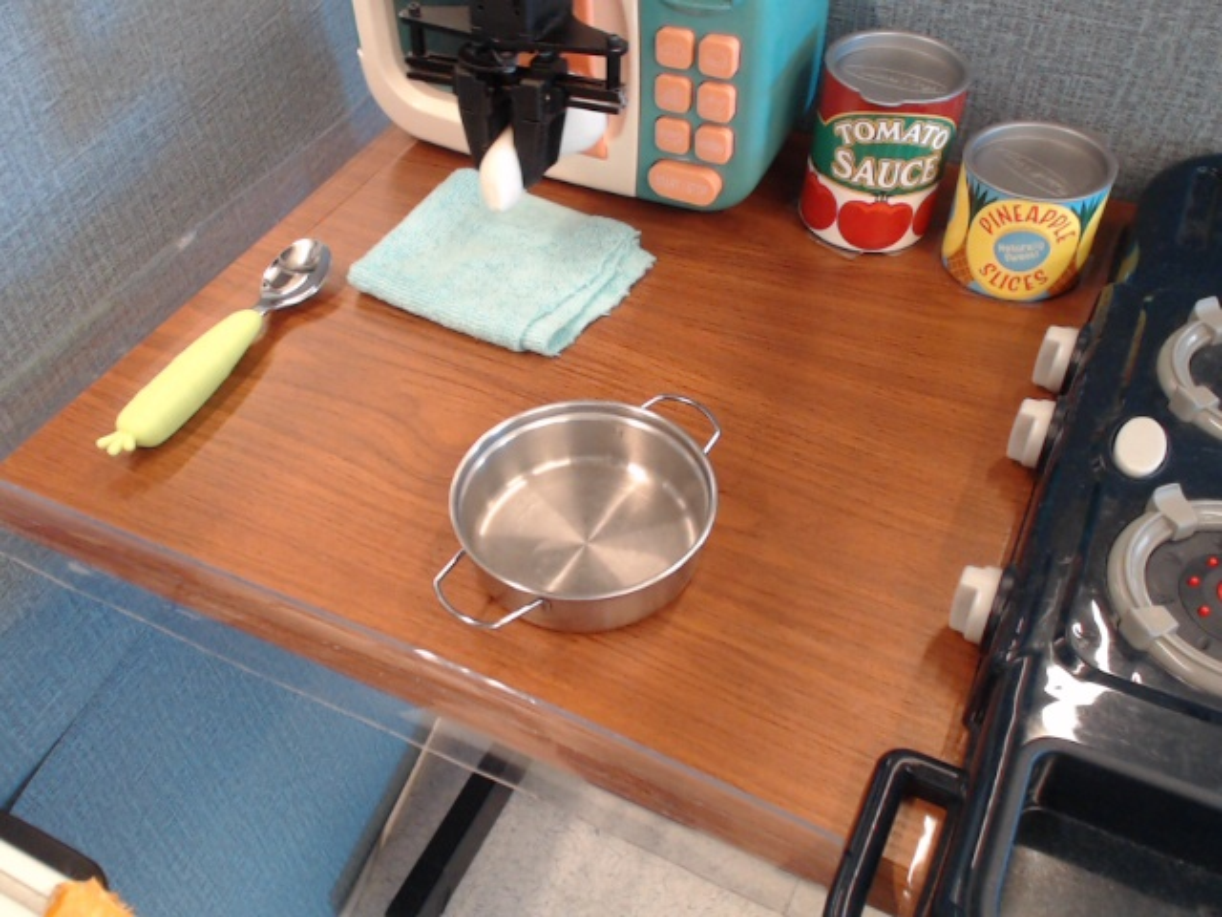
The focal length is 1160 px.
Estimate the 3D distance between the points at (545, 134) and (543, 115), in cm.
0.9
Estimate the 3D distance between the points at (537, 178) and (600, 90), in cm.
5.1
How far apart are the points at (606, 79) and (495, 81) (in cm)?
5.1
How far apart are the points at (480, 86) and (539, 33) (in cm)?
3.4
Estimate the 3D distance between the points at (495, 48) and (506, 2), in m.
0.02
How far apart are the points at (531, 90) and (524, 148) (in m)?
0.03
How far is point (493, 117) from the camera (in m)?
0.52
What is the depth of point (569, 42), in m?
0.48
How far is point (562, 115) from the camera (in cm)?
51.7
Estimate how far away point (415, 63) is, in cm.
51.1
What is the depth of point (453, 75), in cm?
49.7
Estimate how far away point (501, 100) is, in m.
0.52
